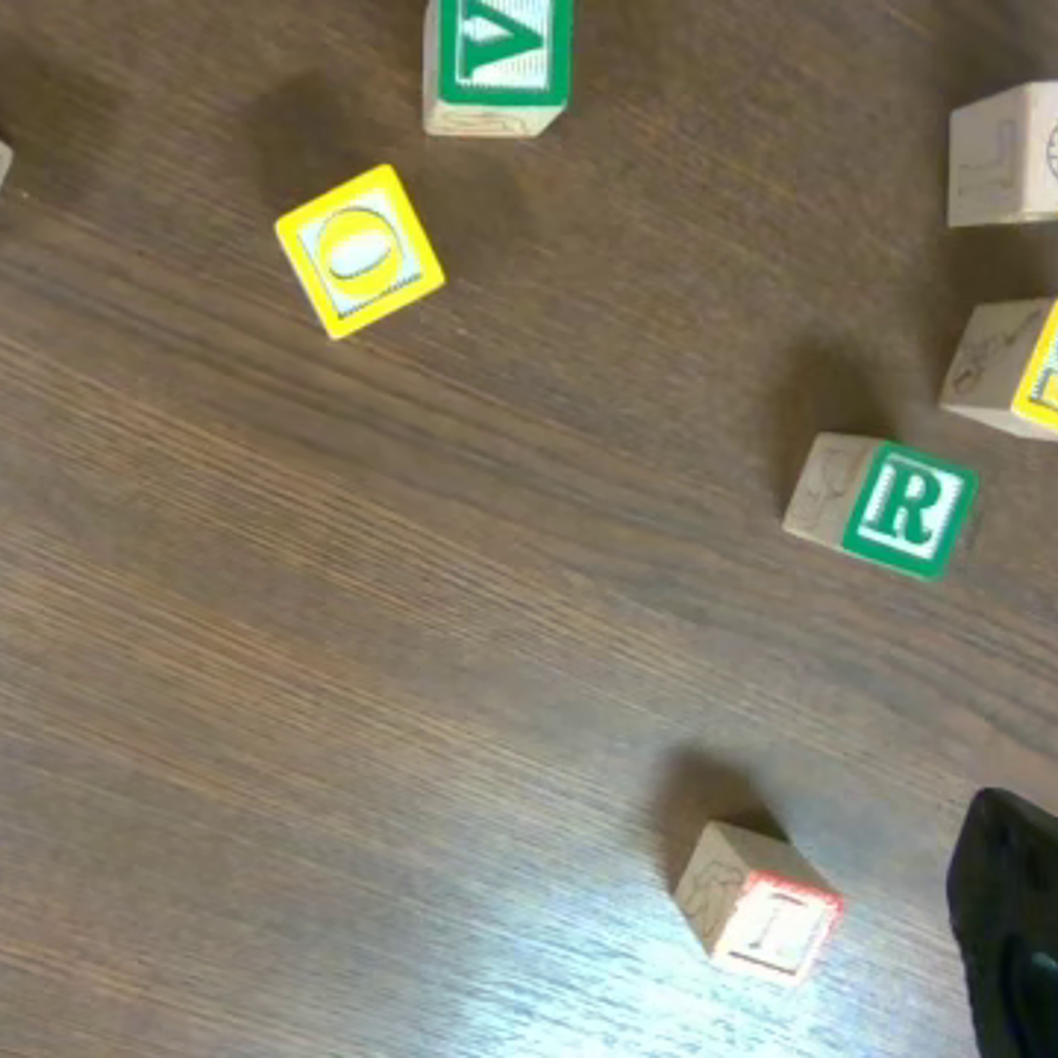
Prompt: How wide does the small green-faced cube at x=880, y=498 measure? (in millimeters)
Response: roughly 29 millimeters

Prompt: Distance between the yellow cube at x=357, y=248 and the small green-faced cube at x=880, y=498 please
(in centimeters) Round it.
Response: roughly 15 centimeters

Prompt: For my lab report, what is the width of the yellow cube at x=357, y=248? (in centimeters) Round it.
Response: roughly 3 centimeters

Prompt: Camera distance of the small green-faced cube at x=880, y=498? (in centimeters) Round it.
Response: roughly 24 centimeters

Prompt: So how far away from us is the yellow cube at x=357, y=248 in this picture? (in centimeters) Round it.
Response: roughly 22 centimeters

